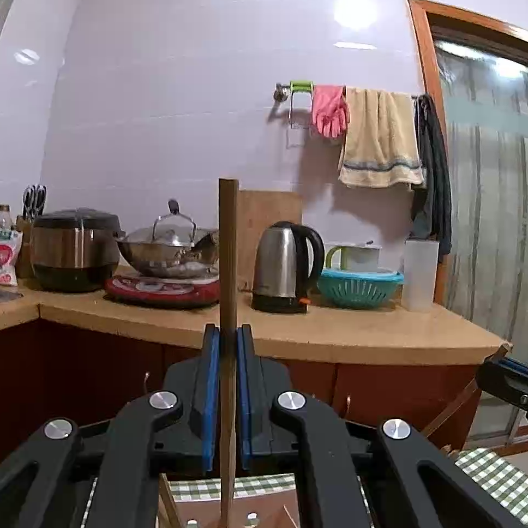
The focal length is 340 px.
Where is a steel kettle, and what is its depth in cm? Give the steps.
Pixel: (284, 277)
Endpoints: (255, 264), (321, 271)
Span in pixels = sqrt((321 - 255)^2 + (271 - 264)^2) = 66 px
True span: about 17.3 cm
Depth = focal length * true span / span in pixels = 340 * 17.3 / 66 = 89.1 cm
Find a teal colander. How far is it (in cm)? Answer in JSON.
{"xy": [351, 290], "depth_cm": 88.1}
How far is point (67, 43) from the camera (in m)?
1.37
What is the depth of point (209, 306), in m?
0.87
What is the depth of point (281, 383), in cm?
8.8
